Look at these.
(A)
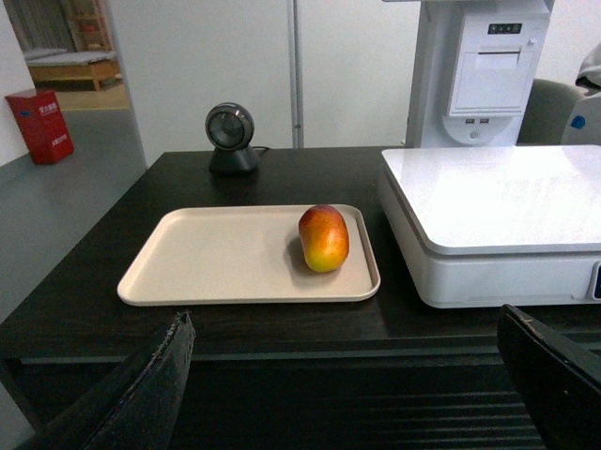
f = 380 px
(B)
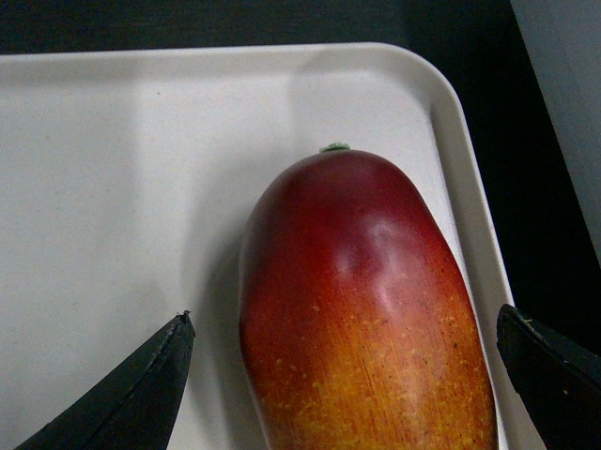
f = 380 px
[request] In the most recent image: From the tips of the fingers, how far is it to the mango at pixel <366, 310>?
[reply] Something like 0.027 meters.
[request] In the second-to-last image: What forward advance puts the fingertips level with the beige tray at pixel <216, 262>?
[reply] 0.324 meters more.
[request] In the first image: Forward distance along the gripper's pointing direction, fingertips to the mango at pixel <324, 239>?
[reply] Estimated 0.298 meters.
